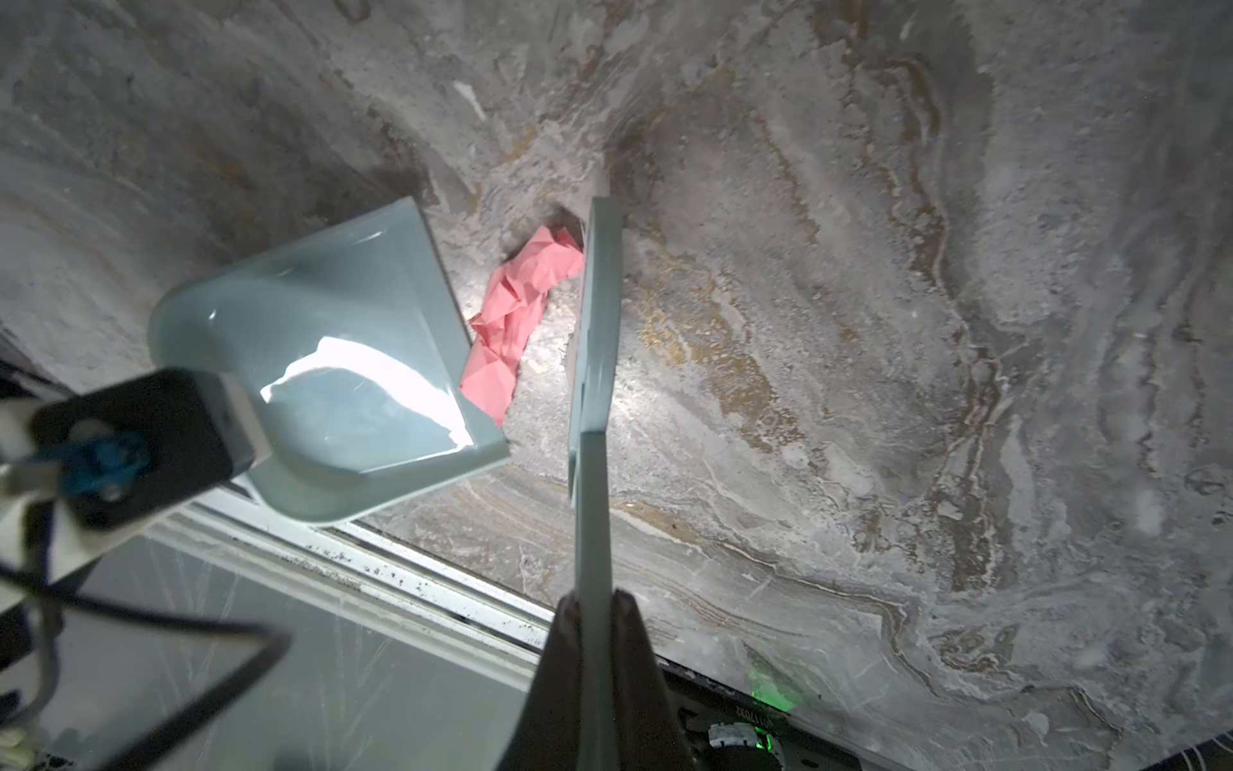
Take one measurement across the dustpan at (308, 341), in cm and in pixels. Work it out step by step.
Actual span ≈ 12.7 cm
Opposite edges: (273, 248), (373, 510)
Apparent span = sqrt((373 - 273)^2 + (510 - 248)^2) = 280 px
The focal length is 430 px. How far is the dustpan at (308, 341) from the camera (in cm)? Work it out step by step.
Distance from the camera = focal length * actual span / apparent span = 430 * 12.7 / 280 = 19.5 cm
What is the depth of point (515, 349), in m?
0.213
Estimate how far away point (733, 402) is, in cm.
21.8
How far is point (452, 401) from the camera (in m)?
0.230
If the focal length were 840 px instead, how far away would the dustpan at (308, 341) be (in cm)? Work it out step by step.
Distance from the camera = focal length * actual span / apparent span = 840 * 12.7 / 280 = 38.1 cm
